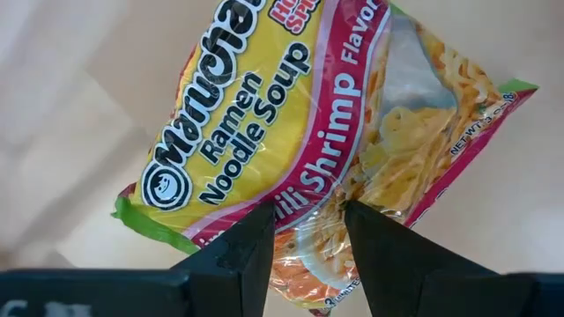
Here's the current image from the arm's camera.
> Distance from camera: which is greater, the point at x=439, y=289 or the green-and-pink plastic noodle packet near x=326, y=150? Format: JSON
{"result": "green-and-pink plastic noodle packet near x=326, y=150"}
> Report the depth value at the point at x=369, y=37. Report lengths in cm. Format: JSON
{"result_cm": 9.3}
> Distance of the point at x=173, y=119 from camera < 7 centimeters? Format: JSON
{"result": false}
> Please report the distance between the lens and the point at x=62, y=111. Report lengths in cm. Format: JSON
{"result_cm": 13.6}
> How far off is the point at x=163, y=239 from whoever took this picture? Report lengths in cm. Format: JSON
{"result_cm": 11.1}
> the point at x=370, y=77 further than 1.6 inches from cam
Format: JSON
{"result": true}
